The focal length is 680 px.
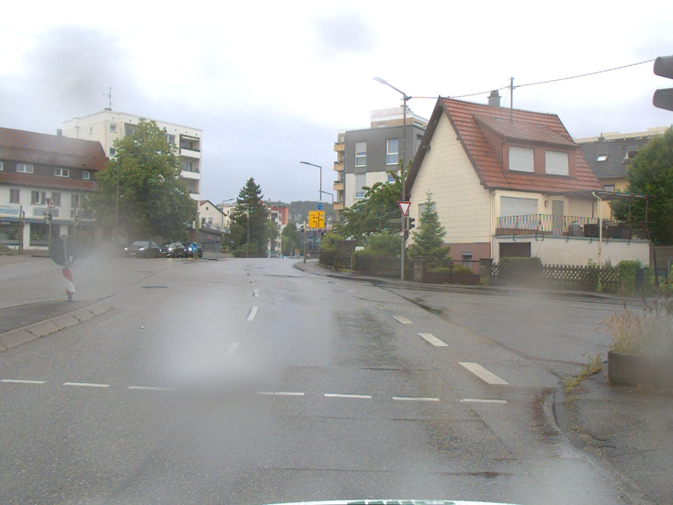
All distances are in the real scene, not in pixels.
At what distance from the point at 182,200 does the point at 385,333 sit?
218 feet

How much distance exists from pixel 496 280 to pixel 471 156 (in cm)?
741

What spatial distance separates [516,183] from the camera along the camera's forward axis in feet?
108

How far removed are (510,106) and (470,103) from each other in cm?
252

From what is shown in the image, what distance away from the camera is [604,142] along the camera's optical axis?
189ft

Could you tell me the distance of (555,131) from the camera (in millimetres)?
37862

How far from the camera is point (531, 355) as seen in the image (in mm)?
10096

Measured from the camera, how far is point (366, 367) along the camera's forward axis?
345 inches

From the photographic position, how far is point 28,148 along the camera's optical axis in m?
76.7

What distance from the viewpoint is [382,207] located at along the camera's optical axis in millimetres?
41965

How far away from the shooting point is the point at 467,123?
114ft

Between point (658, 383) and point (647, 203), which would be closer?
point (658, 383)

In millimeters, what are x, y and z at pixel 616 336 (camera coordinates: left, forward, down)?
(-3206, 7640, 910)

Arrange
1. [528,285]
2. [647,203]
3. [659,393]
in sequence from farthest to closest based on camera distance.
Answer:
[647,203], [528,285], [659,393]

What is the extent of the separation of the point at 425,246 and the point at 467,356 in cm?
2253

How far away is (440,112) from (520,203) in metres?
6.73

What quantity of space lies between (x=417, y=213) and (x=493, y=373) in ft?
98.4

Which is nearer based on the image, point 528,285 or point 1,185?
point 528,285

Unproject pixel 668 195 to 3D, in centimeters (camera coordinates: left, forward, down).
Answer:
(-1923, 3852, -314)

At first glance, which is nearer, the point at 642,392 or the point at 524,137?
the point at 642,392

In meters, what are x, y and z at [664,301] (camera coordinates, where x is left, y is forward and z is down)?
(-3.69, 7.50, 0.52)

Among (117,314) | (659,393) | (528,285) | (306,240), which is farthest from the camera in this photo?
(306,240)

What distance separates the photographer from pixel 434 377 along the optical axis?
8.24 m
